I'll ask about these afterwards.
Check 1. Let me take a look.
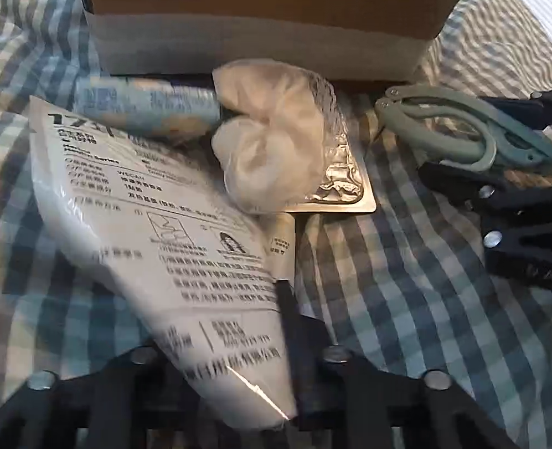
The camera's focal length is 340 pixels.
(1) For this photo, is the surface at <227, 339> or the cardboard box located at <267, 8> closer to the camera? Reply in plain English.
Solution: Of the surface at <227, 339> and the cardboard box located at <267, 8>, nearest the camera position is the surface at <227, 339>.
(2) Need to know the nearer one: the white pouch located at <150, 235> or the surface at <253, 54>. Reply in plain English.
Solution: Of the surface at <253, 54> and the white pouch located at <150, 235>, the one nearer the lens is the white pouch located at <150, 235>.
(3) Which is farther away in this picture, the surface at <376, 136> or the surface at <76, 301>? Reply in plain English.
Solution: Given the surface at <376, 136> and the surface at <76, 301>, the farther one from the lens is the surface at <376, 136>.
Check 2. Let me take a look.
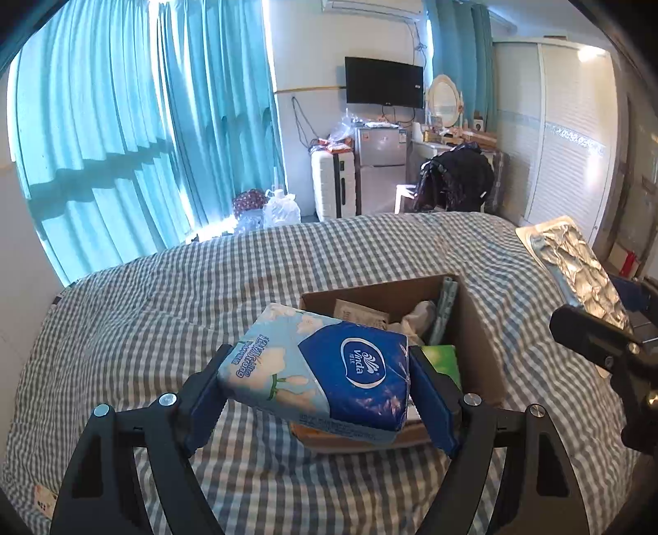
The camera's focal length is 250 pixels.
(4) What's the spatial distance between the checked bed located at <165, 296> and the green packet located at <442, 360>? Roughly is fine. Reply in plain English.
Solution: Measured point to point, the checked bed located at <165, 296> and the green packet located at <442, 360> are 0.52m apart.
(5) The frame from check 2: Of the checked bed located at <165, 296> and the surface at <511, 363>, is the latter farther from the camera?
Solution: No
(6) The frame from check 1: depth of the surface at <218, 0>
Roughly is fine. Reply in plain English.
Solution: The depth at the surface at <218, 0> is 0.14m.
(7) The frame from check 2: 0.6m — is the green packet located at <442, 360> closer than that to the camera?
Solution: Yes
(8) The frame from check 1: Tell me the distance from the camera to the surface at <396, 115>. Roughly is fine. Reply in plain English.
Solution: The surface at <396, 115> sits 0.18m from the camera.
